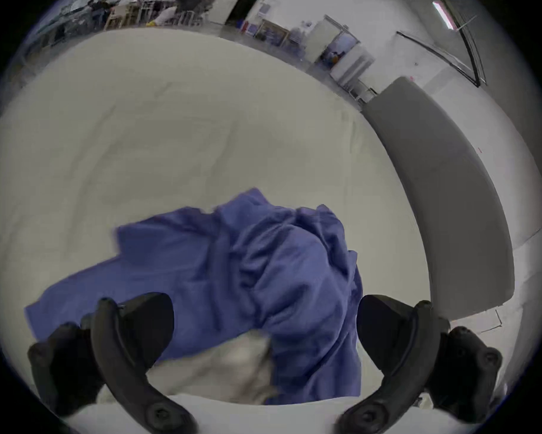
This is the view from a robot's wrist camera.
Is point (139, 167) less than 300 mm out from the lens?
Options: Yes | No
Yes
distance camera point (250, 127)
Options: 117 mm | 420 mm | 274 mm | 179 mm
274 mm
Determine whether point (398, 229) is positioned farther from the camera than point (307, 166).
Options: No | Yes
Yes
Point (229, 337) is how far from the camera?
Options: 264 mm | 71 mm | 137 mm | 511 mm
137 mm
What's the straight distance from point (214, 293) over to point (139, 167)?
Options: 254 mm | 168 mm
168 mm
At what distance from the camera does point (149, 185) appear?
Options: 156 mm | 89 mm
156 mm
